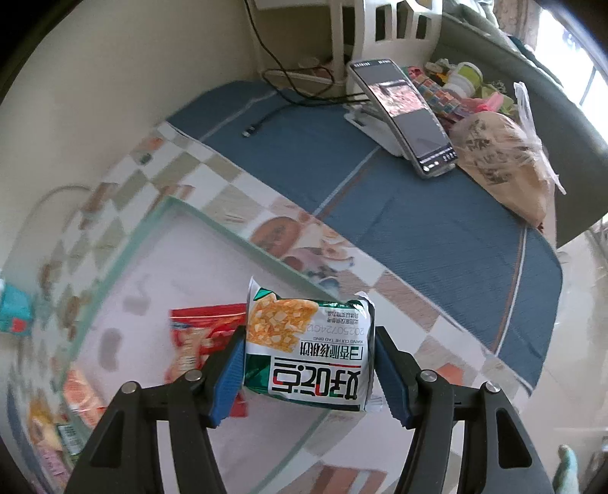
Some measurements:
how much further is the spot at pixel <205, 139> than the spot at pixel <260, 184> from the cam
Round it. 4 cm
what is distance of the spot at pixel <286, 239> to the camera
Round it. 21 cm
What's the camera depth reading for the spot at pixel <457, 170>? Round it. 23 cm
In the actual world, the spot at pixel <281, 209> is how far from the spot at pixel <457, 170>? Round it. 22 cm
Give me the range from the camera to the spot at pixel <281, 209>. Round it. 22 cm
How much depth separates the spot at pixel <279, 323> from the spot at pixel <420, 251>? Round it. 9 cm
